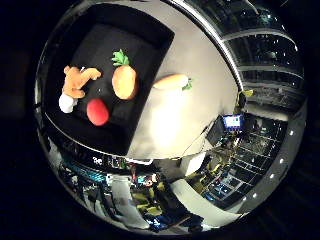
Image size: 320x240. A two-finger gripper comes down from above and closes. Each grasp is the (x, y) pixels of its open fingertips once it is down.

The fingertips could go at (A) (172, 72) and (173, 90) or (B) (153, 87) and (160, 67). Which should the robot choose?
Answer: A

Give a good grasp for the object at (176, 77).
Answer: [[170, 72], [171, 91]]

